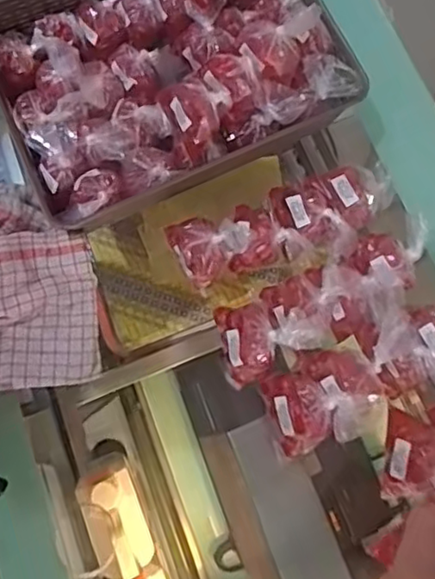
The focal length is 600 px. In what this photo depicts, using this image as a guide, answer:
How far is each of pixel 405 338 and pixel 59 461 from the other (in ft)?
2.262

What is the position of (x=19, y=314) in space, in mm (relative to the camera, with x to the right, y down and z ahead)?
(-192, 20, 585)

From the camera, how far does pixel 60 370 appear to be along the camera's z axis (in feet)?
1.963

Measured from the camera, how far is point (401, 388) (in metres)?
0.611

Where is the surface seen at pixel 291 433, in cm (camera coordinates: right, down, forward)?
(6.4, 12.0, 59.2)

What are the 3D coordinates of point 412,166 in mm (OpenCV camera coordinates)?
(332, -218, 1037)

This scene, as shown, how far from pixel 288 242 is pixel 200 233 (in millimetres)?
88

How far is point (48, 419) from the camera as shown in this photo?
3.617 feet

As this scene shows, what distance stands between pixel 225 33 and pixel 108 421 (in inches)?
30.10

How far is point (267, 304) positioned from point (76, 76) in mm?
297

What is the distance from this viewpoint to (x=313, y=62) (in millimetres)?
581

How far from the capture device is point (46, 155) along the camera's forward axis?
1.852 ft

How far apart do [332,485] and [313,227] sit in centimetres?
41.0

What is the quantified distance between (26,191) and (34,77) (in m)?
0.119

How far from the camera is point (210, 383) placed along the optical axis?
920 mm

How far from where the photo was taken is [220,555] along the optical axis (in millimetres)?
950

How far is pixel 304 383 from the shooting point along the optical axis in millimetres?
596

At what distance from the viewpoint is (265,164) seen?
0.848 meters
